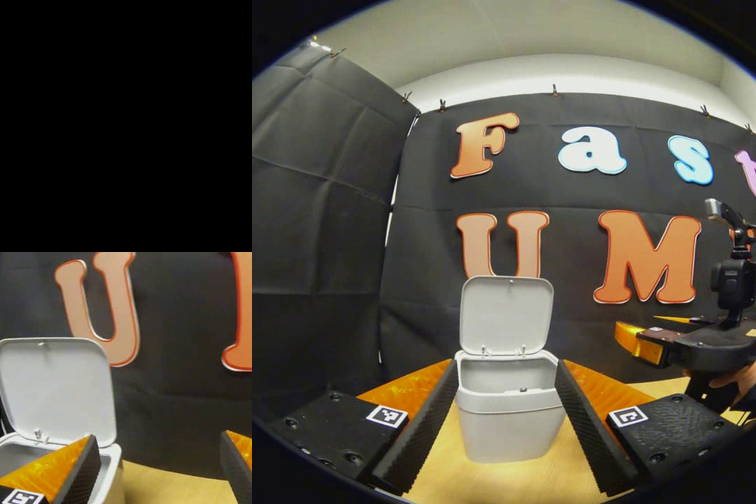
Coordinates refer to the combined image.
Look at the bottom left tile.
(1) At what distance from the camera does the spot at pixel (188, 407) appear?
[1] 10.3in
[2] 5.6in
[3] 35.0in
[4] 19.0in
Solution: 4
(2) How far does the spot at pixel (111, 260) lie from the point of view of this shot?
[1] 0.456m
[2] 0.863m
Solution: 1
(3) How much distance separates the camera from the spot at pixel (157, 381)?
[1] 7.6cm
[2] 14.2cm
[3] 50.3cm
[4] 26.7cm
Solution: 3
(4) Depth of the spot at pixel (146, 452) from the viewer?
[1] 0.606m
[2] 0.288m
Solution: 1
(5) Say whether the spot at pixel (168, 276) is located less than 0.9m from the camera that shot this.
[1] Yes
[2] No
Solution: 1
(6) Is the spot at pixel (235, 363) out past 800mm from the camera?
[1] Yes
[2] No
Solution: 2
